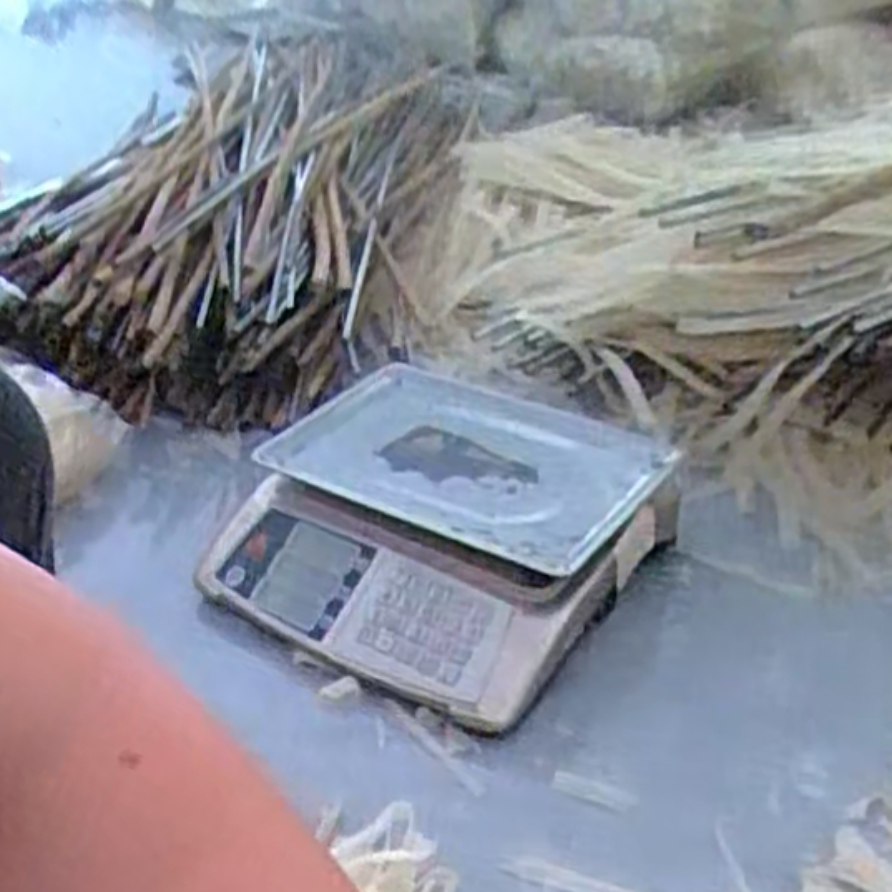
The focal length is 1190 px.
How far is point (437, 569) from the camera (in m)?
1.048
